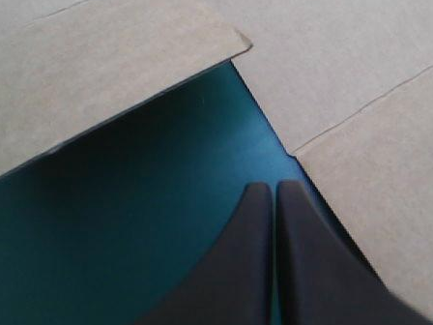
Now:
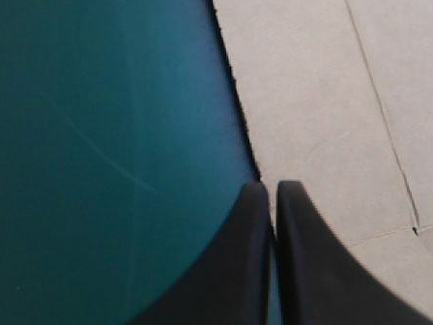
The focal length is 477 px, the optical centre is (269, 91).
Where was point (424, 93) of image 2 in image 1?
out of view
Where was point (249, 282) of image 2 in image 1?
on the gripper
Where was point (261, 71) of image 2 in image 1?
out of view
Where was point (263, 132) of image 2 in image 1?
out of view
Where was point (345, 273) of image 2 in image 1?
on the gripper
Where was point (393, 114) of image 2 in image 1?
out of view
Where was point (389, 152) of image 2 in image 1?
out of view
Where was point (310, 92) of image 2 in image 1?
out of view
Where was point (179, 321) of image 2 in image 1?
on the gripper
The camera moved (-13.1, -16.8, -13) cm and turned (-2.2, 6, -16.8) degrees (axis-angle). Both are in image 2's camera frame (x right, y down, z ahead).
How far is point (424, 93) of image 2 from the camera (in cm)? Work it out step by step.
Same point in image 1: out of view, so can't triangulate
Depth by eye ≈ 34.0 cm
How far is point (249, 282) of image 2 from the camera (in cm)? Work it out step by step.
Same point in image 1: it moves with the camera, so can't triangulate
Depth by eye ≈ 7.4 cm
